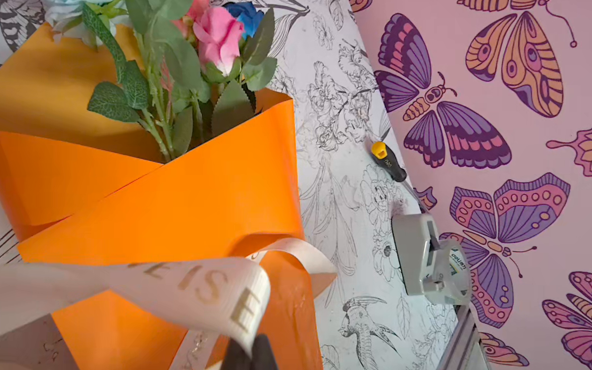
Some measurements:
I'm wondering how far the spot at [177, 316] is from the spot at [397, 330].
A) 0.498 metres
B) 0.310 metres
Answer: A
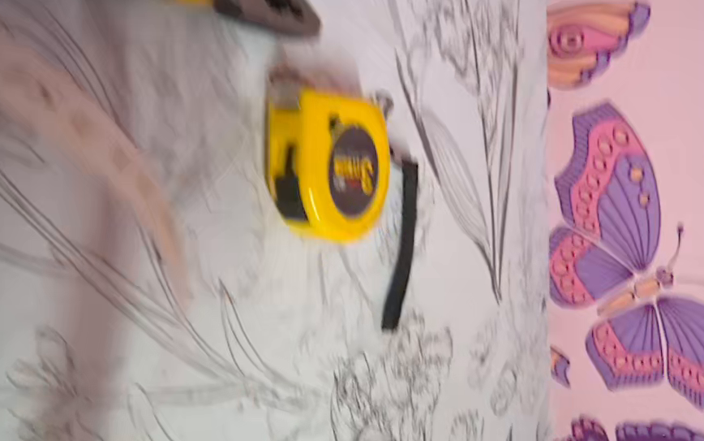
I'm wondering how far the spot at [434, 222] is from the spot at [92, 242].
A) 0.222 metres
B) 0.120 metres
Answer: A
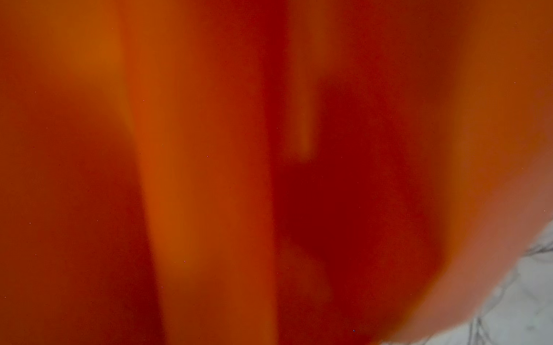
I'm wondering how far the spot at [481, 340] is from the spot at [326, 321].
A) 0.025 metres
B) 0.040 metres
C) 0.066 metres
Answer: C
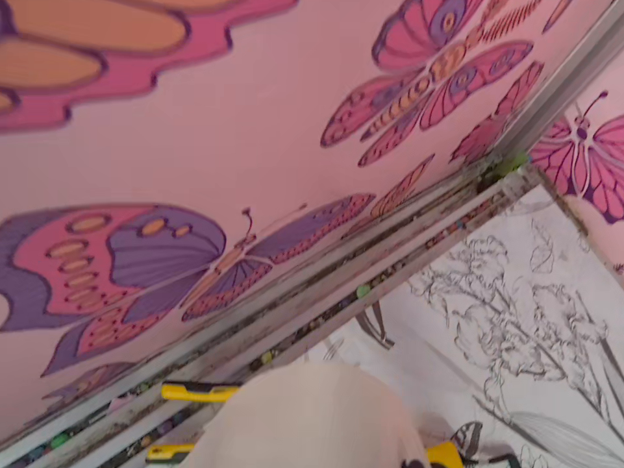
I'm wondering how far the spot at [561, 237] is from the spot at [478, 412].
A) 0.231 metres
B) 0.708 metres
C) 0.405 metres
Answer: A
